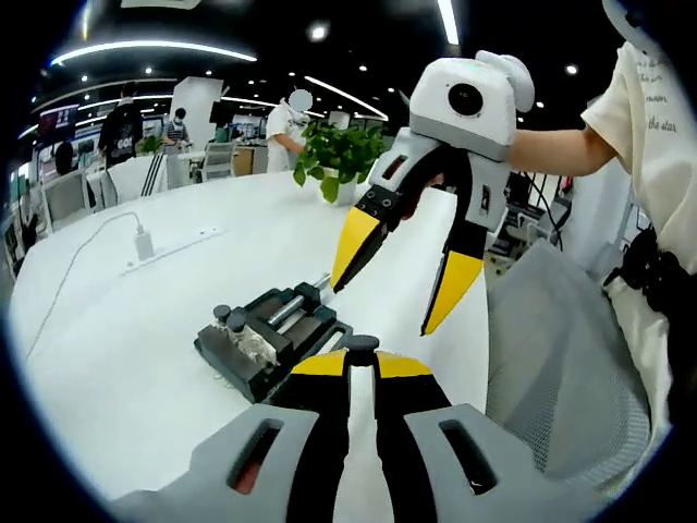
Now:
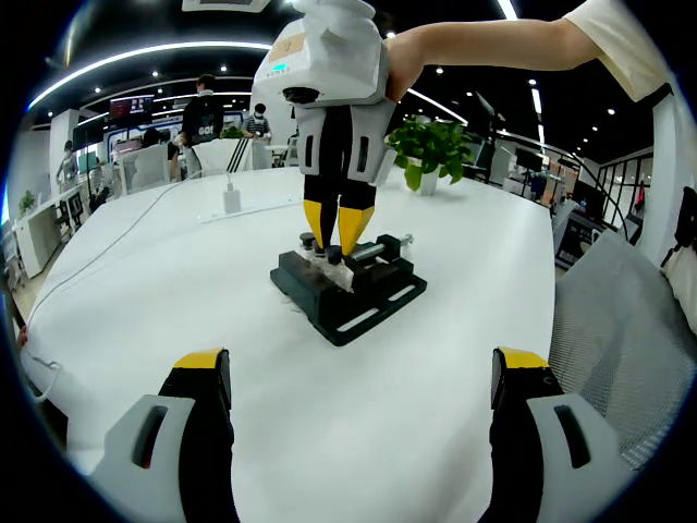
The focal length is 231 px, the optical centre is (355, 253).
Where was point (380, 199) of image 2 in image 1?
[296, 218]
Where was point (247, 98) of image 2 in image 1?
[169, 101]
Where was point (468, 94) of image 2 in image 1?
[390, 90]
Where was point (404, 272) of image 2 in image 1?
[327, 323]
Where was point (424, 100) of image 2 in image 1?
[343, 97]
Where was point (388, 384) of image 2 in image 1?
hidden
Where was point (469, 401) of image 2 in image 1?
hidden
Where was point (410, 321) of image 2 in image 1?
hidden
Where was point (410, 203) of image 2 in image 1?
[328, 218]
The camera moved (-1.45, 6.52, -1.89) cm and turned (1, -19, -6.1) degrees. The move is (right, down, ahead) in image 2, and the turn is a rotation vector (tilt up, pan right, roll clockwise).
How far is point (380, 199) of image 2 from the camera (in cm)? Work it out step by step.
In image 1: (296, 218)
Lens distortion: small
Without the rotation = (296, 218) rotated by (-1, 19, 6.1) degrees = (377, 221)
Disparity in y = 221 − 199 = 22 px
Pixels from centre = 221 − 253 = -32 px
Depth = (focal length × move down − pixels from centre × move ahead) ÷ disparity = (231 × 6.52 − (-32) × (-1.89)) ÷ 22 = (1506.12 − 60.48) ÷ 22 = 1445.64 ÷ 22 = 65.7 cm
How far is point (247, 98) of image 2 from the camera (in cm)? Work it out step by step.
In image 1: (169, 101)
Lens distortion: too large to triangulate
Depth by eye ≈ 428.9 cm
